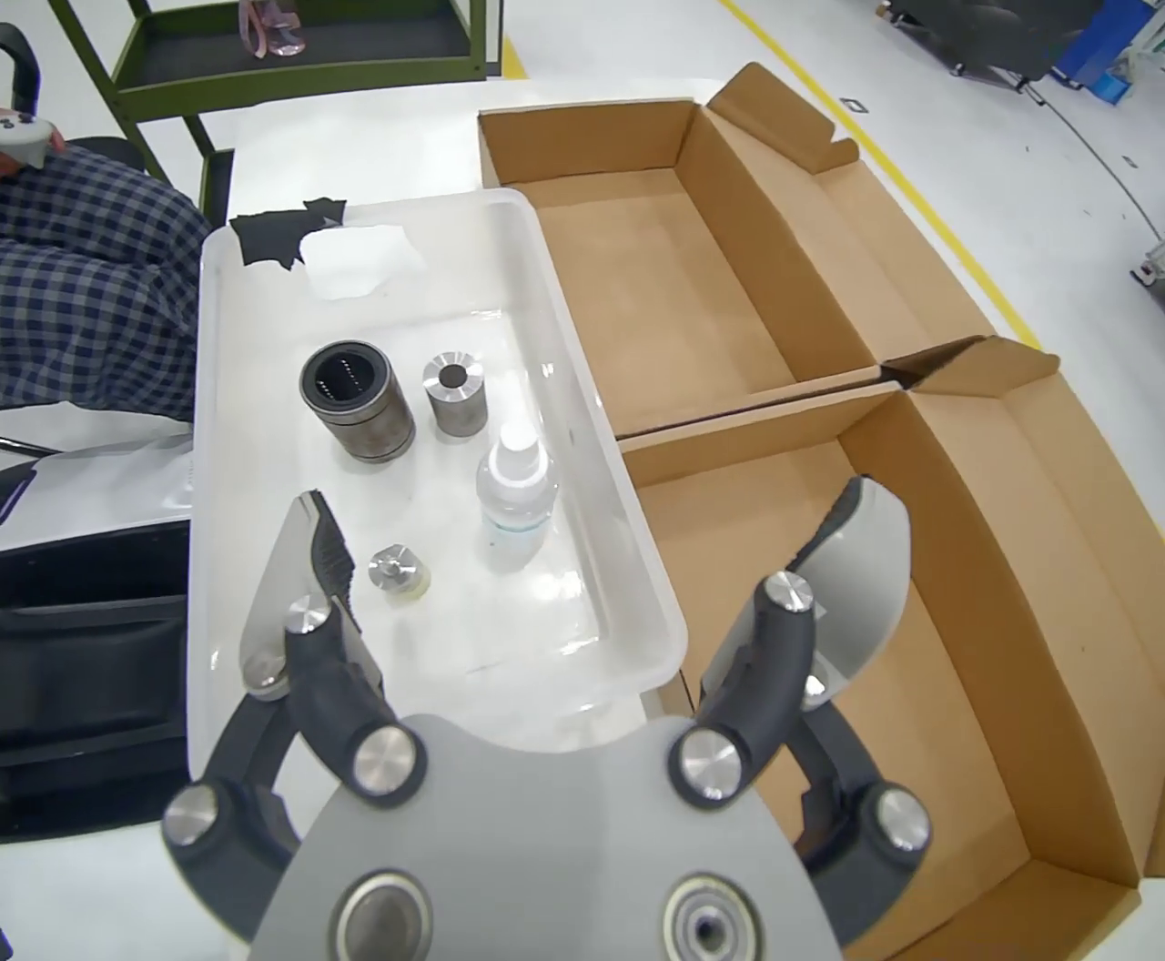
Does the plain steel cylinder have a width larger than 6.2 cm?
no
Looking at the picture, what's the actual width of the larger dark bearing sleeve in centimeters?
approximately 4.9 cm
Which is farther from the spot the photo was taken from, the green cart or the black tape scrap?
the green cart
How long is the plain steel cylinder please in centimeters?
approximately 5.8 cm
